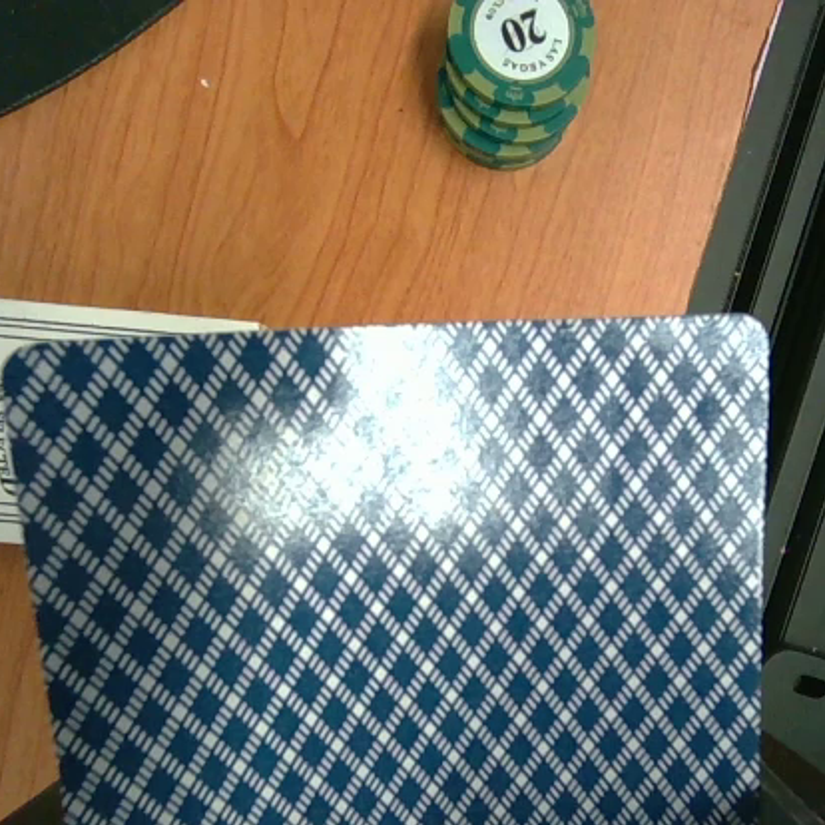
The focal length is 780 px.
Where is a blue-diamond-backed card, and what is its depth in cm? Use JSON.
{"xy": [399, 598], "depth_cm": 6.5}
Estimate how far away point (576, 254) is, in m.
0.232
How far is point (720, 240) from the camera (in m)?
0.240
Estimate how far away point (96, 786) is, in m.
0.063
